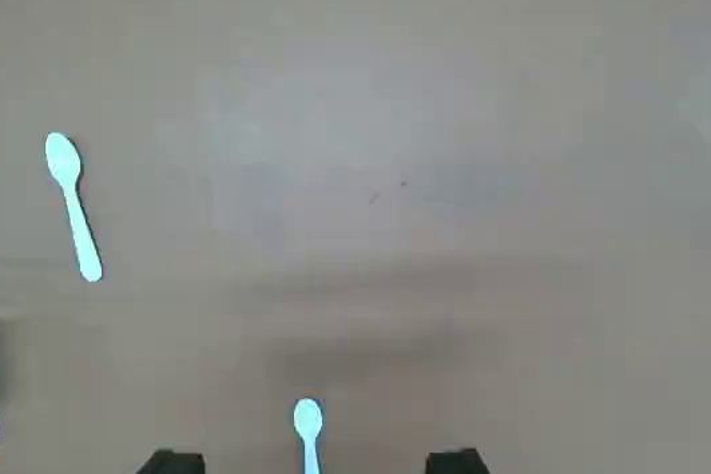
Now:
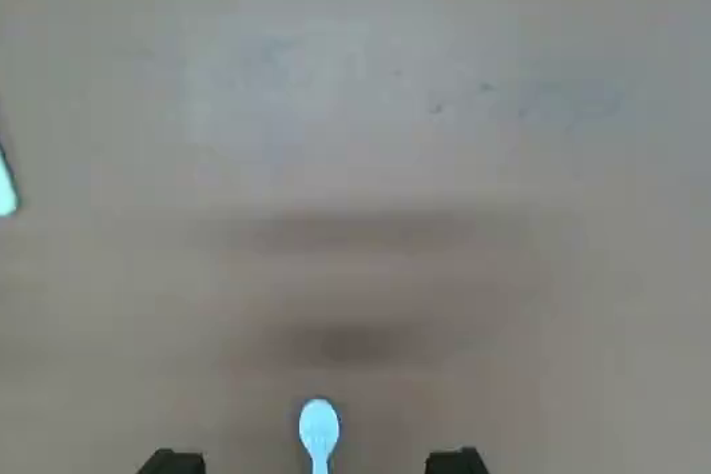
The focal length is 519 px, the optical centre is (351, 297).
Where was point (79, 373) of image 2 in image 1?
[140, 386]
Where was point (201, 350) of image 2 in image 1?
[224, 366]
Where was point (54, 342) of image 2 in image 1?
[123, 365]
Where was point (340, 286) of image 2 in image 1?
[317, 317]
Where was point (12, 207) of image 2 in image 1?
[100, 276]
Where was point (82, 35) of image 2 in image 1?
[147, 166]
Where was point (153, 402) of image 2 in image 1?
[191, 405]
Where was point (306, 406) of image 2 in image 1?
[298, 404]
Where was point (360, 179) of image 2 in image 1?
[326, 247]
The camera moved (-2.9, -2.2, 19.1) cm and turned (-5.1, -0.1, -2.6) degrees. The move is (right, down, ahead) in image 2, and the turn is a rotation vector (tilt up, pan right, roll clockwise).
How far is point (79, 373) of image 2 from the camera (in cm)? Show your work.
In image 1: (140, 386)
Lens distortion: small
Without the rotation = (140, 386) rotated by (5.1, 0.1, 2.6) degrees = (140, 330)
Shift in x = 140 - 79 = 61 px
Pixels from centre = 140 - 351 = -211 px
Depth = (focal length * move right - pixels from centre * move ahead) / shift = (519 * (-2.9) - (-211) * 19.1) / 61 = (-1505.1 - (-4030.1)) / 61 = 2525 / 61 = 41.4 cm
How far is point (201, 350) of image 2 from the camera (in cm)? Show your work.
In image 1: (224, 366)
Lens distortion: small
Without the rotation = (224, 366) rotated by (5.1, 0.1, 2.6) degrees = (224, 314)
Shift in y = 314 - 350 = -36 px
Pixels from centre = 314 - 297 = 17 px
Depth = (focal length * move down - pixels from centre * move ahead) / shift = (519 * (-2.2) - 17 * 19.1) / (-36) = (-1141.8 - 324.7) / (-36) = -1466.5 / (-36) = 40.7 cm
